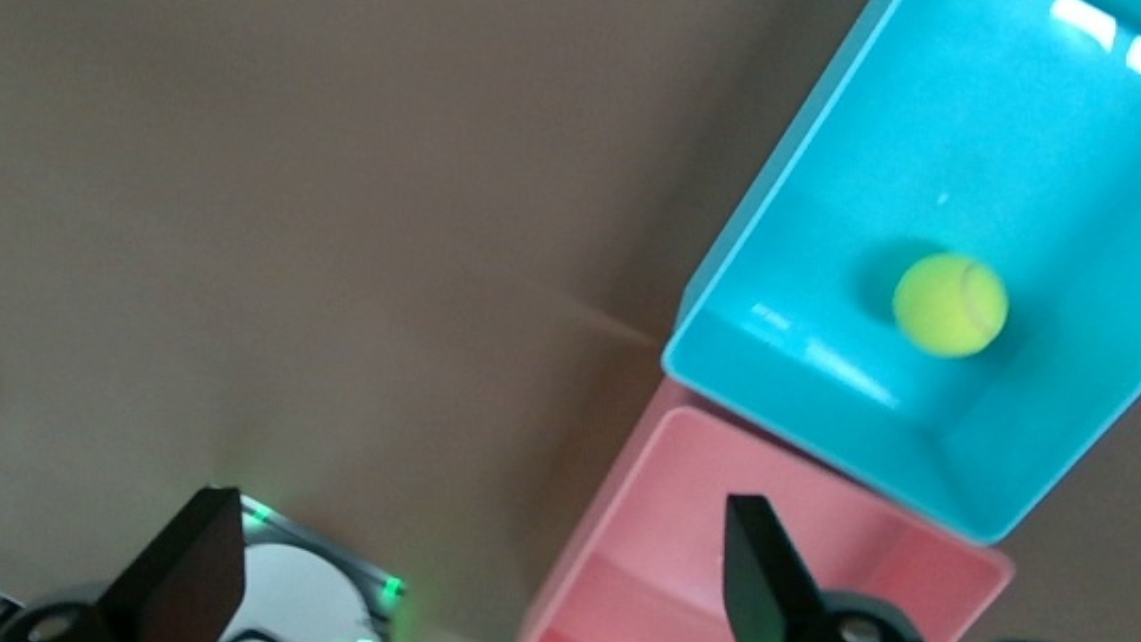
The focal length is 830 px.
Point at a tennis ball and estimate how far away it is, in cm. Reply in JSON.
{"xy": [948, 296], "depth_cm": 51.6}
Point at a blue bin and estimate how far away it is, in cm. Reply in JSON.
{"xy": [1014, 109], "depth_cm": 52.0}
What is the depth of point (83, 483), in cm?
74.9
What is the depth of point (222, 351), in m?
0.675
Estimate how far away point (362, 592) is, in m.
0.732
